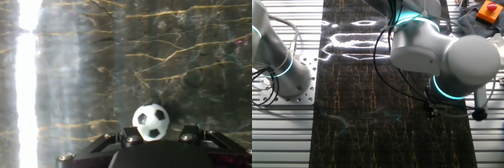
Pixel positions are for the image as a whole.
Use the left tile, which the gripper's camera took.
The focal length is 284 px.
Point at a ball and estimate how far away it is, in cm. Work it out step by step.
Location: (150, 121)
Endpoints: (140, 107), (164, 136)
Span in the image = √((164 - 140)² + (136 - 107)²) = 38 px
Real span ≈ 3.5 cm
Distance = focal length · real span / span in the image = 284 · 3.5 / 38 = 26.2 cm
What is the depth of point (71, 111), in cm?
31.5
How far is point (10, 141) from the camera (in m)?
0.328
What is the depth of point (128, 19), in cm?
30.1
